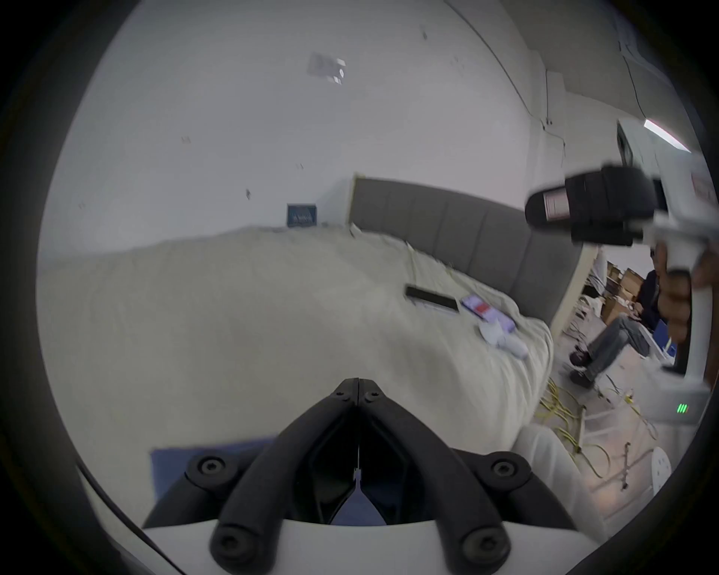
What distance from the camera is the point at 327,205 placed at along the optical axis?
1212mm

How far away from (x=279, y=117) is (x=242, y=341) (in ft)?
3.597

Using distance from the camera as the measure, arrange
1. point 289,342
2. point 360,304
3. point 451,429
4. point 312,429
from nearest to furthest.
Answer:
point 312,429 → point 451,429 → point 289,342 → point 360,304

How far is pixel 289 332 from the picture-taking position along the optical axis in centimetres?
36.2

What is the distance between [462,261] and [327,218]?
866 millimetres

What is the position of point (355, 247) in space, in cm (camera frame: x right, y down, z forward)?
(-1.8, -15.8, 81.4)

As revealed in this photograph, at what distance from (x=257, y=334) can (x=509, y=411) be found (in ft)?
1.515

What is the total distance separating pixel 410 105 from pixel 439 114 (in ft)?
1.143

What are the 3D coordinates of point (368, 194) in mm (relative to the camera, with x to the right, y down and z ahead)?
(44, -497, 1049)

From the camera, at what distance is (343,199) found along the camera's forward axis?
4.103 ft

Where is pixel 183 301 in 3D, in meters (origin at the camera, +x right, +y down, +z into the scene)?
(-0.389, 0.030, 0.362)

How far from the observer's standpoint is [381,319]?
0.446 m

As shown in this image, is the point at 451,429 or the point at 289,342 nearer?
the point at 451,429

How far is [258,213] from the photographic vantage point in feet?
3.259

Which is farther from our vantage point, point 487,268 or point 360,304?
point 487,268

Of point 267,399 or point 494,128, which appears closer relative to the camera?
point 267,399

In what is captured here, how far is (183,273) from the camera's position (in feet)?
1.521

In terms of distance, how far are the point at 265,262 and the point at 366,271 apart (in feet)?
1.008

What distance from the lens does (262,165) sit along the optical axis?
88.8 cm

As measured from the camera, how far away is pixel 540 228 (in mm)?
133

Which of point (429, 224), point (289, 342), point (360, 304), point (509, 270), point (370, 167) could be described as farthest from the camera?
point (370, 167)

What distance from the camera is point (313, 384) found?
11.10 inches

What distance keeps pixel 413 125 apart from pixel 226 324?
1696mm
